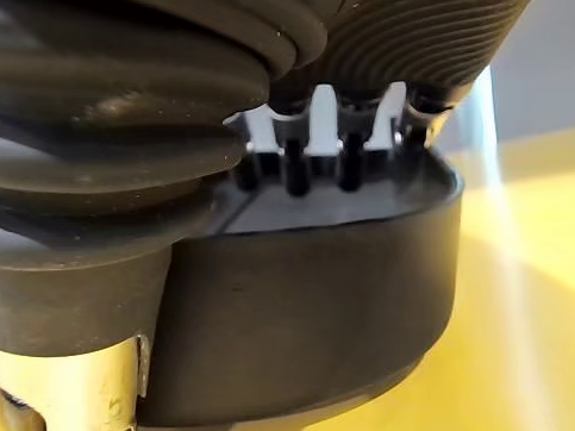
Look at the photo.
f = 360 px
which one closer to camera, the point at column 332, row 295 or the point at column 467, row 393?

The point at column 332, row 295.

Estimate the true distance between the point at column 332, row 295 and the housing at column 308, row 308. Use centimeters.

Roughly 0.7 centimetres.

What is the distance between the camera and the housing at column 308, row 308, in centimeters?

Roughly 9.3 centimetres.

Along the viewing direction, how far away is the point at column 529, row 413, in centimeters?

Roughly 11.3 centimetres.

the depth at the point at column 377, row 16, in centimeters?

Roughly 7.0 centimetres.

What's the z-distance of the point at column 430, row 287 from the camera, in centimeters?

Roughly 10.4 centimetres.

Who's farther from the camera here, the point at column 382, row 208 or the point at column 448, row 44?

The point at column 382, row 208.

